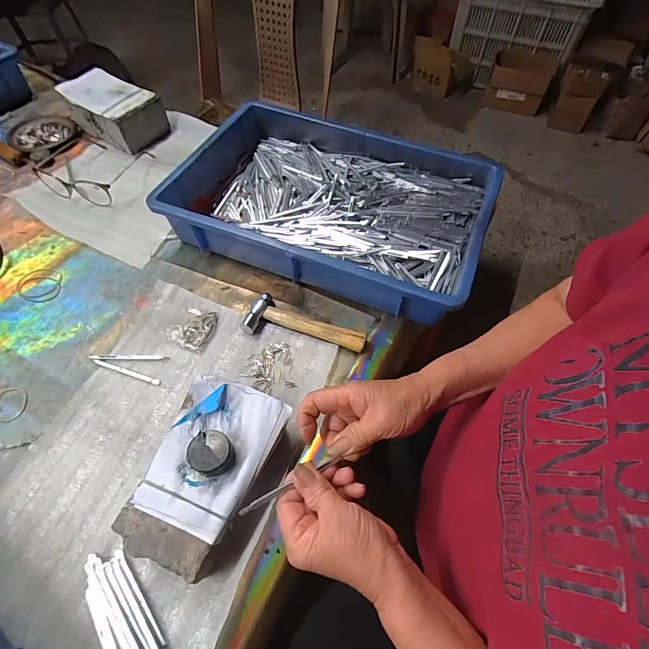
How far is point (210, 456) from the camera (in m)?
0.325
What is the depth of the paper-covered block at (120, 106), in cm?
65.5
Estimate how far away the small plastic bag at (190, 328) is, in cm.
46.1
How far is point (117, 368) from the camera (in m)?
0.438
